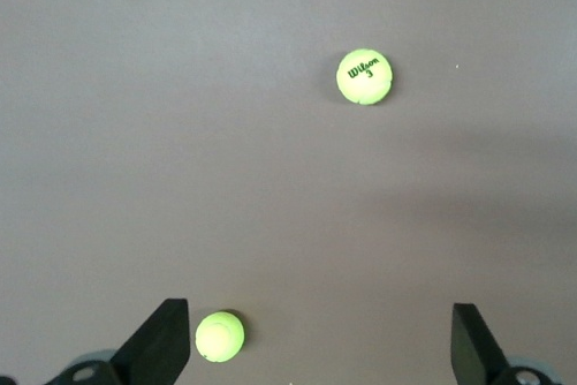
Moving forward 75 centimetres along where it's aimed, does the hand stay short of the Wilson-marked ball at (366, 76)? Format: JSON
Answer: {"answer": false}
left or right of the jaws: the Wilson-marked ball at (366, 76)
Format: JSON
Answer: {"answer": "right"}
